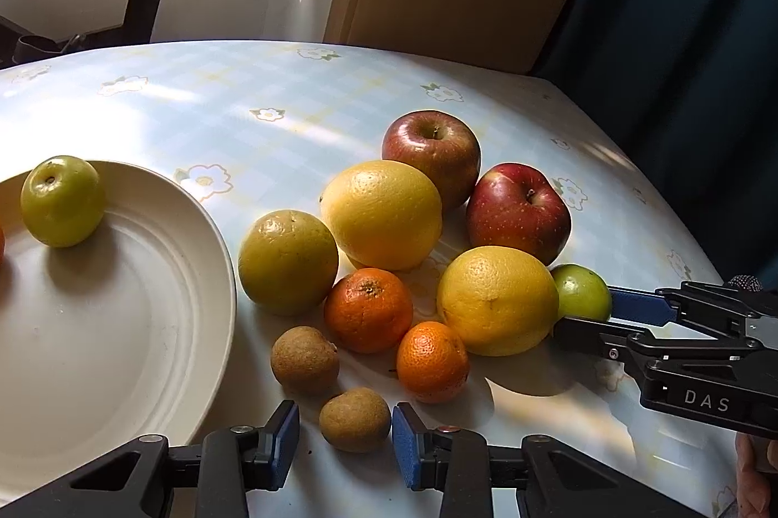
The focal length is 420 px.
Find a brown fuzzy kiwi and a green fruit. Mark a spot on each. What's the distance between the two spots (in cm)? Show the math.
Brown fuzzy kiwi: at (303, 357), depth ≈ 16.2 cm
Green fruit: at (288, 264), depth ≈ 17.0 cm
Difference in the image plane ≈ 3.8 cm
Depth difference = 17.0 − 16.2 = 0.8 cm
Straight-line distance = √(difference in the image plane² + depth difference²) = √(3.8² + 0.8²) = 3.9 cm
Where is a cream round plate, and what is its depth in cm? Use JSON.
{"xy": [96, 344], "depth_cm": 16.3}
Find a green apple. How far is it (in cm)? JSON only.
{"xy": [62, 194], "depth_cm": 15.6}
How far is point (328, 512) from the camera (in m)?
0.153
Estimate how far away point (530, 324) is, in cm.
17.5
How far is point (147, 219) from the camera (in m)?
0.196
